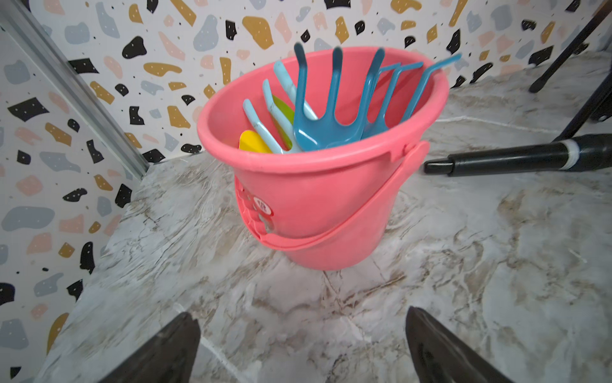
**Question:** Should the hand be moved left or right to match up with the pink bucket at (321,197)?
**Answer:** right

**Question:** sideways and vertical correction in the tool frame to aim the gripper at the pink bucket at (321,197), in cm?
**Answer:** right by 1.3; up by 2.2

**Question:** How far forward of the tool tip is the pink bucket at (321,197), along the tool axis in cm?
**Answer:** 7.1

